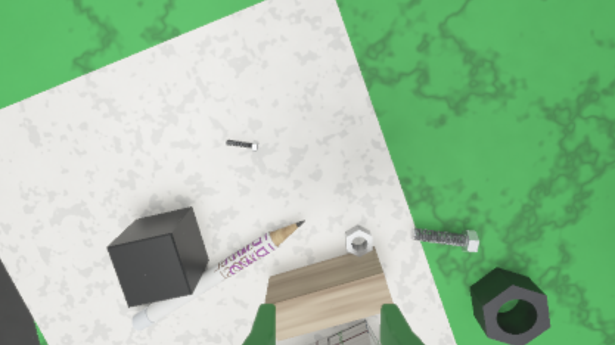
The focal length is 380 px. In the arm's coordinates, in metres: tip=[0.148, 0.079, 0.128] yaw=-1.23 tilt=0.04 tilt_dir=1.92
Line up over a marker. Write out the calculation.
Marker: at (217, 274)
Where the gripper would land: (321, 225)
Error right in the image ~ -0.067 m
Error up in the image ~ -0.030 m
Image right, in the arm's axes = (cos(yaw), sin(yaw)) = (cos(-1.23), sin(-1.23)) = (0.334, -0.942)
Image up, in the arm's axes = (-sin(yaw), cos(yaw)) = (0.942, 0.334)
Move = error right * image right + error up * image up = -0.067 * (0.334, -0.942) + (-0.030) * (0.942, 0.334) = (-0.051, 0.053) m
New position = tip + move = (0.148, 0.079) + (-0.051, 0.053) = (0.097, 0.132) m
Distance to move = sqrt((-0.051)**2 + 0.053**2) = 0.074 m
Lined up already (within 0.02 m)? 0.074 >= 0.02, so no
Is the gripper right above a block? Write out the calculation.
Block: at (328, 294)
Where the gripper would land: (321, 225)
Error right in the image ~ 0.004 m
Error up in the image ~ -0.029 m
Image right, in the arm's axes = (cos(yaw), sin(yaw)) = (cos(-1.23), sin(-1.23)) = (0.334, -0.942)
Image up, in the arm's axes = (-sin(yaw), cos(yaw)) = (0.942, 0.334)
Move = error right * image right + error up * image up = 0.004 * (0.334, -0.942) + (-0.029) * (0.942, 0.334) = (-0.026, -0.013) m
New position = tip + move = (0.148, 0.079) + (-0.026, -0.013) = (0.122, 0.066) m
Distance to move = sqrt((-0.026)**2 + (-0.013)**2) = 0.029 m
Lined up (within 0.02 m)? 0.029 >= 0.02, so no
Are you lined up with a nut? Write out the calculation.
Nut: at (363, 245)
Where the gripper would land: (321, 225)
Error right in the image ~ 0.028 m
Error up in the image ~ -0.012 m
Image right, in the arm's axes = (cos(yaw), sin(yaw)) = (cos(-1.23), sin(-1.23)) = (0.334, -0.942)
Image up, in the arm's axes = (-sin(yaw), cos(yaw)) = (0.942, 0.334)
Move = error right * image right + error up * image up = 0.028 * (0.334, -0.942) + (-0.012) * (0.942, 0.334) = (-0.002, -0.030) m
New position = tip + move = (0.148, 0.079) + (-0.002, -0.030) = (0.146, 0.049) m
Distance to move = sqrt((-0.002)**2 + (-0.030)**2) = 0.030 m
Lined up (within 0.02 m)? 0.030 >= 0.02, so no
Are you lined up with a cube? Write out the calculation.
Cube: at (160, 257)
Where the gripper would land: (321, 225)
Error right in the image ~ -0.091 m
Error up in the image ~ -0.003 m
Image right, in the arm's axes = (cos(yaw), sin(yaw)) = (cos(-1.23), sin(-1.23)) = (0.334, -0.942)
Image up, in the arm's axes = (-sin(yaw), cos(yaw)) = (0.942, 0.334)
Move = error right * image right + error up * image up = -0.091 * (0.334, -0.942) + (-0.003) * (0.942, 0.334) = (-0.033, 0.085) m
New position = tip + move = (0.148, 0.079) + (-0.033, 0.085) = (0.115, 0.164) m
Distance to move = sqrt((-0.033)**2 + 0.085**2) = 0.091 m
Lined up (within 0.02 m)? 0.091 >= 0.02, so no
